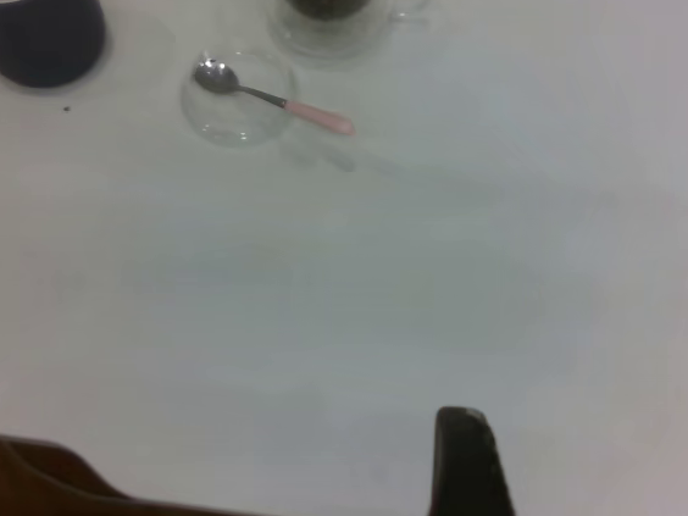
- sensor-to-grey cup at 25,18 distance: 19.4 in.
- the point at 681,339 observed depth: 19.1 in.
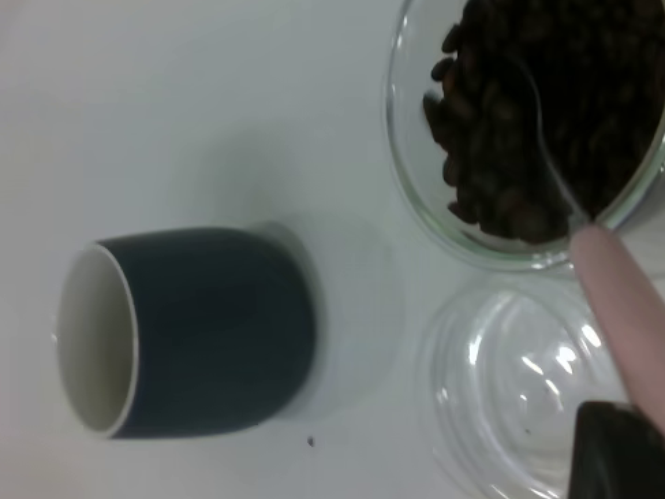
- sensor-to-beans at 550,79 distance: 7.9 in.
- the spoon handle at 653,338 observed depth: 4.8 in.
